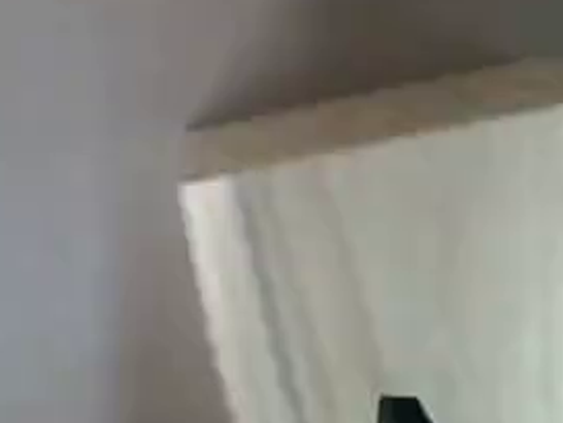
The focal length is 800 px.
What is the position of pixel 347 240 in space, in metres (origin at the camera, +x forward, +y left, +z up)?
(0.391, -0.031, -0.013)

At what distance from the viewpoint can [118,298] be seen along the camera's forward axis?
0.599 metres

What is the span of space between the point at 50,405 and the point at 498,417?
1.127 feet

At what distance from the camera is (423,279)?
401 millimetres

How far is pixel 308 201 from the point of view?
0.384 meters

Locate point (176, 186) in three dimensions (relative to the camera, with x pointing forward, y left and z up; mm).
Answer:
(585, 78, 18)

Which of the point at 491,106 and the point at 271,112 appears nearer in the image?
the point at 491,106

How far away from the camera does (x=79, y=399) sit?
612 millimetres

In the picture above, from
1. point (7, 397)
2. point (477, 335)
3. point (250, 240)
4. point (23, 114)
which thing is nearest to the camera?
point (250, 240)

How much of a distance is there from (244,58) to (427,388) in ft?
0.886

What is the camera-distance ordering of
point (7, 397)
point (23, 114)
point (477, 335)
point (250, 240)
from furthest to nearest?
point (7, 397)
point (23, 114)
point (477, 335)
point (250, 240)

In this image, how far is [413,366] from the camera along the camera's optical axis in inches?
16.13

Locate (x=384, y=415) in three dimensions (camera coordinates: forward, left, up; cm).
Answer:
(15.0, -1.8, -3.7)

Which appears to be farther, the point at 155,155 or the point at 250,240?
the point at 155,155

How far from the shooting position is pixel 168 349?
0.612 metres

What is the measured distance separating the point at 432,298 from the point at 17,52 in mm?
337

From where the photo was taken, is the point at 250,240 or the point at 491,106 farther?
the point at 491,106

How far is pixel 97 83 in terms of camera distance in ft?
1.846

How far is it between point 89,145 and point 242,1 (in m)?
0.152

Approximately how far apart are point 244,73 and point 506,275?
0.250m

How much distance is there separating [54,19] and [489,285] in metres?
0.344

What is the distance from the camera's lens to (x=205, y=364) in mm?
619

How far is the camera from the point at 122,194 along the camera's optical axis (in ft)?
1.910
